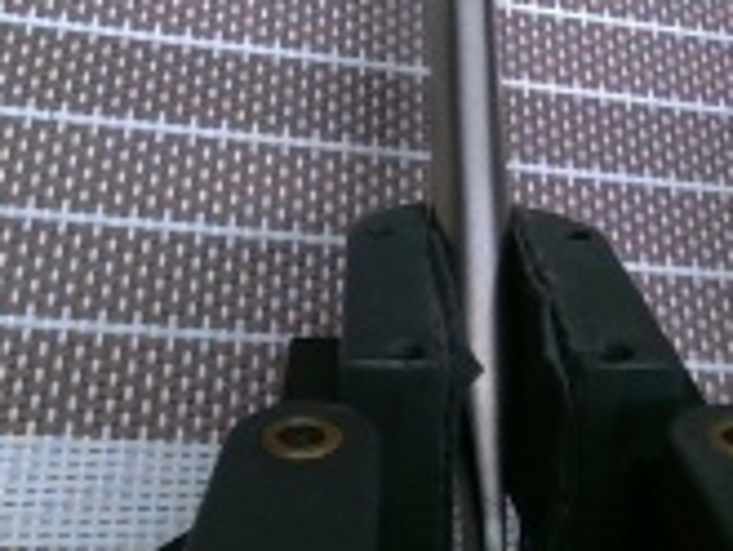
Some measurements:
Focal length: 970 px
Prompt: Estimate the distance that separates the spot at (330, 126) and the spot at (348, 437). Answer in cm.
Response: 5.8cm

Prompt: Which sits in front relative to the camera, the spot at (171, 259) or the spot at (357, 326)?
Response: the spot at (357, 326)

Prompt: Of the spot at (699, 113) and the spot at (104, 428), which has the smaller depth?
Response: the spot at (104, 428)

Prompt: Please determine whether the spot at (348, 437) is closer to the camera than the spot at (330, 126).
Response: yes

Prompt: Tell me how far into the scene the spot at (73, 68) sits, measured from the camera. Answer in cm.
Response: 11.7cm

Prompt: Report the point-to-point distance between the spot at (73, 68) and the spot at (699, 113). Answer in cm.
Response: 8.5cm

